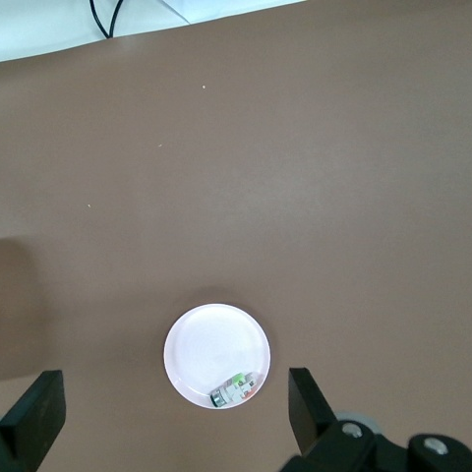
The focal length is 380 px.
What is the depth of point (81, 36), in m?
0.683
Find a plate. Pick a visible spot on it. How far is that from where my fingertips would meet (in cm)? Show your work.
Where the fingertips would meet: pixel (176, 376), depth ≈ 16.4 cm
Plate: pixel (215, 343), depth ≈ 66.6 cm
Forward = object depth - fingertip depth = 66.6 - 16.4 = 50.2 cm
Right of the fingertips ≈ 3.5 cm
Down from the fingertips ≈ 12.6 cm
Total distance = sqrt(forward^2 + right^2 + down^2) = sqrt(50.2^2 + 3.5^2 + 12.6^2) = 51.9 cm
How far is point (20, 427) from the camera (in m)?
0.114
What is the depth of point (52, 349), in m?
0.693
